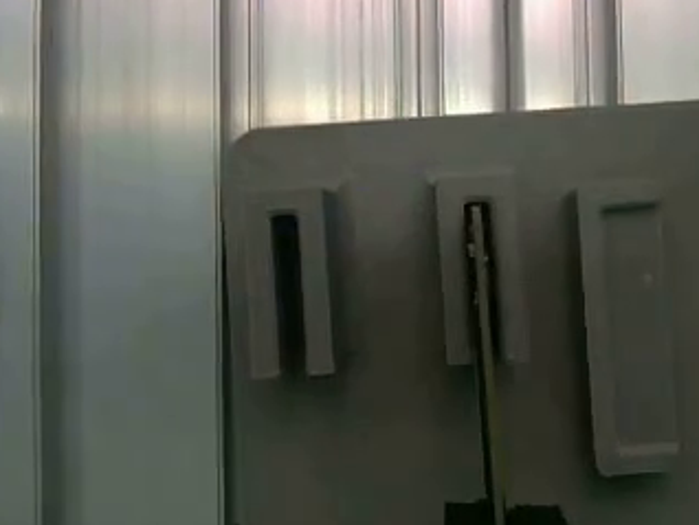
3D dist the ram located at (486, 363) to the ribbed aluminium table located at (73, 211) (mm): 97
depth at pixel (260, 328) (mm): 175
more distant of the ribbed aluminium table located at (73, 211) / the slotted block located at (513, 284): ribbed aluminium table
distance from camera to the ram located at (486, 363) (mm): 169
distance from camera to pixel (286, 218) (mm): 172
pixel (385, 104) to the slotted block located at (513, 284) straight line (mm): 50
